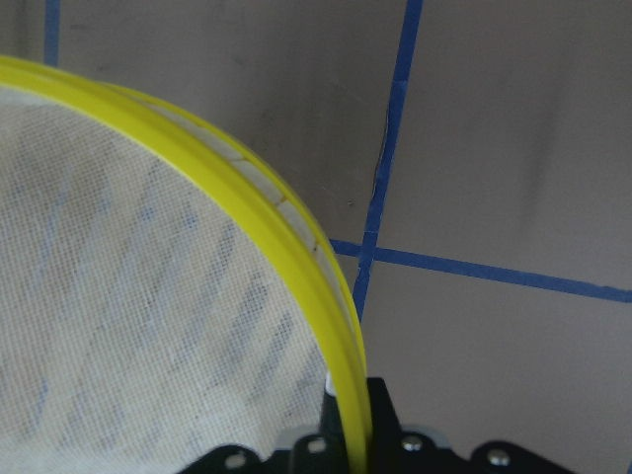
- farther from camera: point x=208, y=413 or point x=455, y=271?
- point x=455, y=271
- Out of point x=580, y=409 and point x=355, y=446, which is closer in?
- point x=355, y=446
- How far into the scene is point x=454, y=271, counting from the camera, in mm?
- 324 mm
- What depth would a depth sensor at the camera report for point x=71, y=116, in mm?
- 130 mm
- What is the distance between the camera and point x=295, y=49, in mm?
- 297 mm
- If you stretched a string from point x=71, y=116 straight to point x=454, y=271, how long would it be, in mm?
- 262 mm
- how far apart point x=355, y=446 and point x=208, y=413
Use mm.
- 58 mm
